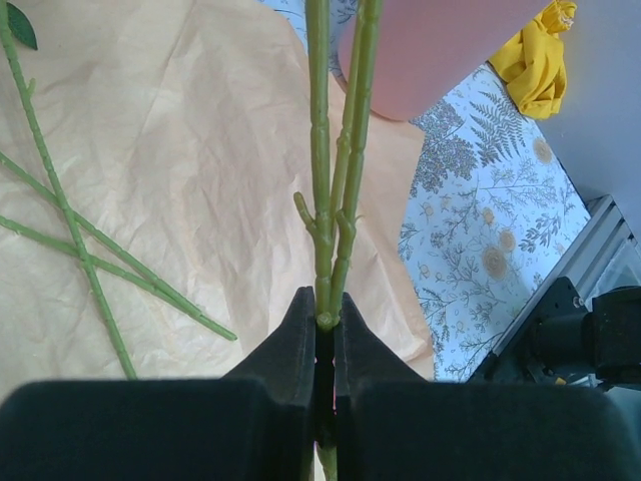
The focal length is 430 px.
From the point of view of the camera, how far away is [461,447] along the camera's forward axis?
0.099 feet

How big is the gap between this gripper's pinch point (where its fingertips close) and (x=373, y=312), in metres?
0.183

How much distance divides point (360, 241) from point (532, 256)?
0.294 m

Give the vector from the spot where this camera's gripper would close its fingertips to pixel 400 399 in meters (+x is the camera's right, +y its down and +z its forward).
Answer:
(0.003, -0.008, -0.117)

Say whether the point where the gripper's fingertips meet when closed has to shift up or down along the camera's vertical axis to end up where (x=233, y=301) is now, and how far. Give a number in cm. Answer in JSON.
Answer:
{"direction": "down", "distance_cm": 2.5}

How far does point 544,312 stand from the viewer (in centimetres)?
48.7

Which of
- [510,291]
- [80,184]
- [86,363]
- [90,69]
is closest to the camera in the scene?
[86,363]

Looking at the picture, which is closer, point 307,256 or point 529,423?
point 529,423

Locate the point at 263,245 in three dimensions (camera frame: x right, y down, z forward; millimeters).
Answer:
(-43, 4, 332)

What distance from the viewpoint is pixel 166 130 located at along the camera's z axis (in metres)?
0.337

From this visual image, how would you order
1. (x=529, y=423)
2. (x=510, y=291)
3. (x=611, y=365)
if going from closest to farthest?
(x=529, y=423)
(x=611, y=365)
(x=510, y=291)

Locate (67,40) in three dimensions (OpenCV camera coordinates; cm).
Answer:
(-18.6, -14.7, 32.2)

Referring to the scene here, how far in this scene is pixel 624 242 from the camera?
0.633m

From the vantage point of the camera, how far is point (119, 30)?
34.2cm

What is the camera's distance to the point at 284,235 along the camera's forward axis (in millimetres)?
335

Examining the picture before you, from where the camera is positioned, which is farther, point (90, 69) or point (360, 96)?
point (90, 69)

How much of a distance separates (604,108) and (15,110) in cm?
69.4

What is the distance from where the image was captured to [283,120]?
0.355m

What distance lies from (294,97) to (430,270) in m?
0.212

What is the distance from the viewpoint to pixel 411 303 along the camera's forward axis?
1.129ft

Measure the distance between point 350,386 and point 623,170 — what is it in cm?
72.3

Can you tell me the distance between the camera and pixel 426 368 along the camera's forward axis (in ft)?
1.101

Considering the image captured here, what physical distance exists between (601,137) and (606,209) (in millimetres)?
108

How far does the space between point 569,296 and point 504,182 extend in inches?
6.36

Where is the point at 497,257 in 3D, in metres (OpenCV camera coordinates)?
(0.204, 0.019, 0.489)

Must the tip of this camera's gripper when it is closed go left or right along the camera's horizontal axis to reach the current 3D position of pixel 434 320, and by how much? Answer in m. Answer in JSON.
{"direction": "right", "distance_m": 0.109}

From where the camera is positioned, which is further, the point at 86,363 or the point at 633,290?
the point at 633,290
